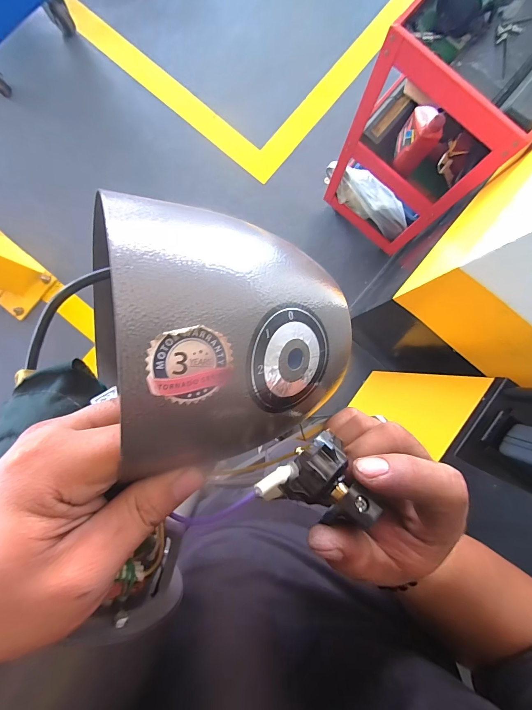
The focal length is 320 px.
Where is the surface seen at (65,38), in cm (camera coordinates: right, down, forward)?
(-80.4, -126.4, 129.5)

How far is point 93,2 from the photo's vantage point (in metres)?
1.353

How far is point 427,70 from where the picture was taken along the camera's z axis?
631 mm

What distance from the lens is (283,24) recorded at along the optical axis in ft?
4.262

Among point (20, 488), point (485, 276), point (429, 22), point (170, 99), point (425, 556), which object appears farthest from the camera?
point (170, 99)

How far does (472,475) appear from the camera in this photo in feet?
1.668

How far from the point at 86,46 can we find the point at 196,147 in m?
0.572

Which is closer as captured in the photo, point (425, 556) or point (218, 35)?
point (425, 556)

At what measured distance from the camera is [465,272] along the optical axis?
0.496m

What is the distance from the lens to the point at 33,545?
11.7 cm

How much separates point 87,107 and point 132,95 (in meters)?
0.195

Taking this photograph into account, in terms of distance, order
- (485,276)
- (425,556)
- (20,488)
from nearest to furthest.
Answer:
(20,488), (425,556), (485,276)

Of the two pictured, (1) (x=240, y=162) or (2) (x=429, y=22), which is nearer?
(2) (x=429, y=22)

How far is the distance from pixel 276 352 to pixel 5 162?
1752mm

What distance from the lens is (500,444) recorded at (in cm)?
56.0

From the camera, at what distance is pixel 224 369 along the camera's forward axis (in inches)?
5.30

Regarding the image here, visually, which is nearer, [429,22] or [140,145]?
[429,22]

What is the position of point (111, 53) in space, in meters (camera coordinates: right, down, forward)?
(-0.637, -1.243, 1.334)

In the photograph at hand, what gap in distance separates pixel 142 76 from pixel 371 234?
1.151 metres

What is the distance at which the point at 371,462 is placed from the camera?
0.466 feet

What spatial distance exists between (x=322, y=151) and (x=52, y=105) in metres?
1.120

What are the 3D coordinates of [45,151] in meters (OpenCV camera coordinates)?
(-0.911, -0.838, 1.334)

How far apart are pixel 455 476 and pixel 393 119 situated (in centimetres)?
105.6
